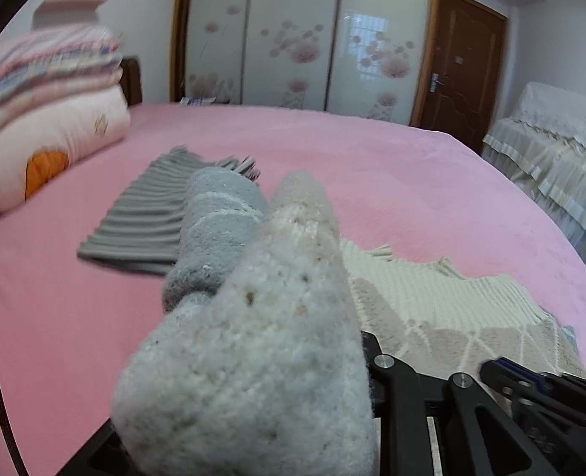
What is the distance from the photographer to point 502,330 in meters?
0.200

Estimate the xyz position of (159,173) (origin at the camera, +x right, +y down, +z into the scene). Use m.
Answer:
(-0.240, -0.116, 0.415)

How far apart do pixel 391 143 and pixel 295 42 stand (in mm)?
1417

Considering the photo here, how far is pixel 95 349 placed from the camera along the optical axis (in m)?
0.184

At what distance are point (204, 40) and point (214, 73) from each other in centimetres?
35.0

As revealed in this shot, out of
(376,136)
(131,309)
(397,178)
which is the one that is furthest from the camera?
(376,136)

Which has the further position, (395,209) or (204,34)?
(204,34)

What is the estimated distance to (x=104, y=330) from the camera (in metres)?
0.205

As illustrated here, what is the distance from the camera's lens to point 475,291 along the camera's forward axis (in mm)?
266

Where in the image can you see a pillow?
[49,145]

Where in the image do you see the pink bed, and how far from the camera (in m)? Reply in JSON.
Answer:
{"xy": [392, 179], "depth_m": 0.552}

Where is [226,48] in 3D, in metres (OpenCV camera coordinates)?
(-0.578, -1.576, 1.698)

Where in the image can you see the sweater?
[265,360]

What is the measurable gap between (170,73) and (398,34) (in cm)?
191.6

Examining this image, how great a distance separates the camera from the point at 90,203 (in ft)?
1.327

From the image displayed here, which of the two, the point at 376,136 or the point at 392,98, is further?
the point at 392,98

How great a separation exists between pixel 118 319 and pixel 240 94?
7.077 ft

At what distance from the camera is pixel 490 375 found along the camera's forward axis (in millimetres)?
128

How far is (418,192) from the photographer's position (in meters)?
0.506

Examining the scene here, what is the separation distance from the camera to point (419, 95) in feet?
5.469

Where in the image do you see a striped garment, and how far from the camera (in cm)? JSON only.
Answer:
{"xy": [146, 217], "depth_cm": 32.7}
